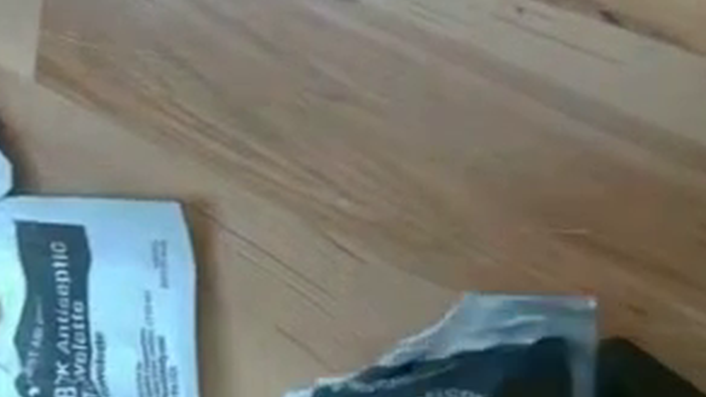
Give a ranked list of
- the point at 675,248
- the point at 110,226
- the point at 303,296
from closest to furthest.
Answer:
the point at 675,248
the point at 303,296
the point at 110,226

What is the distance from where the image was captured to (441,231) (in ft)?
0.369

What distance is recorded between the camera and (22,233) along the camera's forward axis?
16.4 centimetres

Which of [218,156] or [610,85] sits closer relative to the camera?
[610,85]

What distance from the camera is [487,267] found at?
4.30 inches

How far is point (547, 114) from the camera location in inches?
3.98

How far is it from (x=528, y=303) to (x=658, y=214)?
0.074 ft

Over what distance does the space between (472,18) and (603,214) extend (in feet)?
0.103

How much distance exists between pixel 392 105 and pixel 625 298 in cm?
4.2

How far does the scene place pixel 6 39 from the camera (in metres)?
0.158

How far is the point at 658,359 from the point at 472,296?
2.8cm

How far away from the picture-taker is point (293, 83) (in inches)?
4.86

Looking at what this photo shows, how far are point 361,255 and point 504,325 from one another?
0.025 m

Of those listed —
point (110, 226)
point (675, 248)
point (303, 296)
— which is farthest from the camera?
point (110, 226)

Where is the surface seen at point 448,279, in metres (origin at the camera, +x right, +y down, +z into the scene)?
(0.014, 0.012, 0.113)

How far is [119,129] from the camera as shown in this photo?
0.478 ft

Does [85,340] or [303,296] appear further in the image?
[85,340]

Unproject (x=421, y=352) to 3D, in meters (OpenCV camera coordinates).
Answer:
(0.011, 0.023, 0.117)

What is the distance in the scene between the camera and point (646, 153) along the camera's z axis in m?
0.094

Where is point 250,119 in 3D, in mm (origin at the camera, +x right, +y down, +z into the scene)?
(-15, -12, 129)

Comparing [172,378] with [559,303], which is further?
[172,378]

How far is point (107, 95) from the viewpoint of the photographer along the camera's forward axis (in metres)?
0.146
